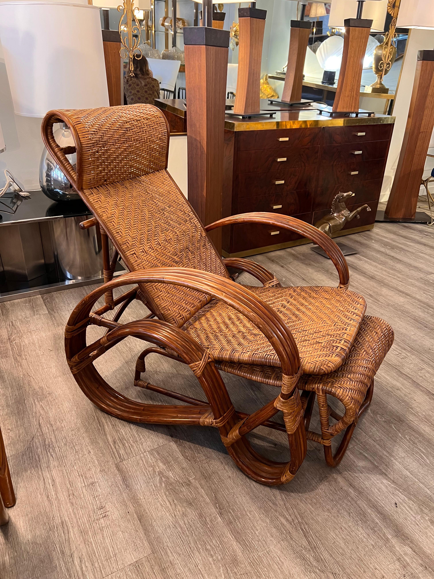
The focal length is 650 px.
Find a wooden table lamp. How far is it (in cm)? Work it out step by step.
Pixel: (249, 61)
Edge pixels: (246, 114), (253, 7)
Size in pixels = √((253 − 246)² + (114 − 7)²) = 107 px
Actual size ≈ 48.2 cm
Distance from the camera = focal length × actual size ÷ size in pixels = 650 × 48.2 ÷ 107 = 292.8 cm
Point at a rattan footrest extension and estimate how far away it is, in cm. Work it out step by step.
Pixel: (342, 377)
Edge pixels: (219, 368), (391, 346)
Size in pixels = √((391 − 219)² + (368 − 346)²) = 173 px
Actual size ≈ 51.1 cm
Distance from the camera = focal length × actual size ÷ size in pixels = 650 × 51.1 ÷ 173 = 192.0 cm
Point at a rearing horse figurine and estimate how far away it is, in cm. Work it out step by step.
Pixel: (339, 215)
Edge pixels: (320, 230), (353, 195)
Size in pixels = √((353 − 320)² + (230 − 195)²) = 48 px
Actual size ≈ 24.0 cm
Distance from the camera = focal length × actual size ÷ size in pixels = 650 × 24.0 ÷ 48 = 325.0 cm
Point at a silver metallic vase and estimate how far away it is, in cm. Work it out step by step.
Pixel: (54, 171)
Edge pixels: (55, 200), (62, 122)
Size in pixels = √((62 − 55)² + (200 − 122)²) = 78 px
Actual size ≈ 32.4 cm
Distance from the camera = focal length × actual size ÷ size in pixels = 650 × 32.4 ÷ 78 = 270.0 cm
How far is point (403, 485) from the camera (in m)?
1.985
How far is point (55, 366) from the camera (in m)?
2.353
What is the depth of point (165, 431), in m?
2.118
